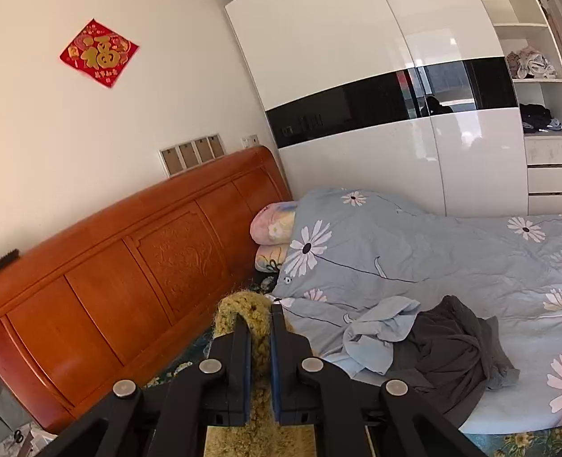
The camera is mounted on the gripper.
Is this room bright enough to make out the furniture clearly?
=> Yes, the room is evenly lit and the furniture is easy to make out.
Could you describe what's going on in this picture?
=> A bedroom is seen past a black gripper that is near a fuzzy yellowish-brown item. There is a bed with a wooden headboard and rumpled bedding, with some crumpled fabric lying on top. A glossy white wardrobe with a black band stands behind it, next to open shelves holding clothes.
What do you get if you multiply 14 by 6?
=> 84
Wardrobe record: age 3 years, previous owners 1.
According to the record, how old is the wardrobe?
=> The wardrobe is 3 years old.
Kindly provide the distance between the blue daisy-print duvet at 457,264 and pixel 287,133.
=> 1.38 m
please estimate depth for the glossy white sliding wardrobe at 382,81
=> 1.37 m
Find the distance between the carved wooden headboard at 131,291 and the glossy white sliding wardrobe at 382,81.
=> 1.65 m
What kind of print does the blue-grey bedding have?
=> It has large white daisy-like flowers with dark stems.
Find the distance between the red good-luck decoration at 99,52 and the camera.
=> 0.89 m
